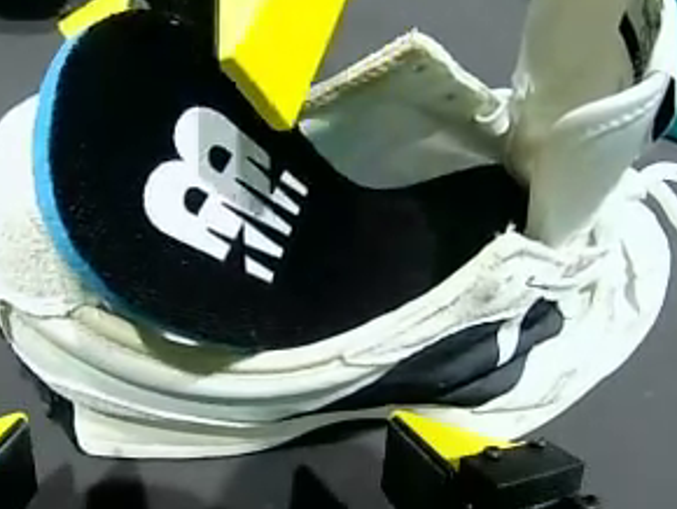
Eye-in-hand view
the depth at pixel (360, 1)? Tell me briefly.

It's 363 millimetres away.

How far is pixel (78, 491) from me, looking through this camera? Tell me briefly.

Approximately 149 millimetres.

What's the z-distance of pixel (421, 489) from the camera? Tell me briefly.

Estimated at 97 millimetres.

What is the direct line distance between pixel (187, 346) and pixel (402, 157)? Tell me briefly.

Looks like 90 millimetres.

I want to know how far pixel (8, 66) is from the camera. Tell me briefly.

256 millimetres or so.

